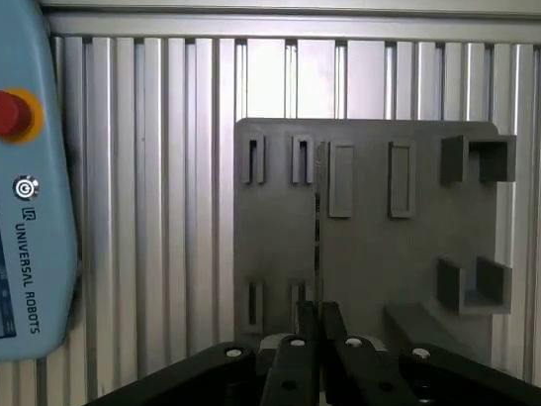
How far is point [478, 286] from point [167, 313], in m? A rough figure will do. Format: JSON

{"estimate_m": 0.25}

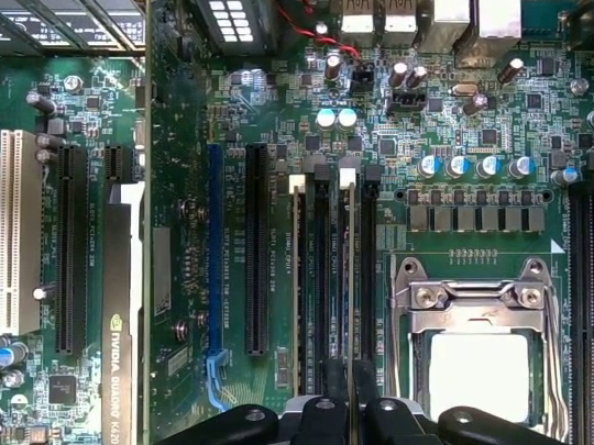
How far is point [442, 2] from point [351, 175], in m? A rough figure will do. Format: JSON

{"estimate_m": 0.08}

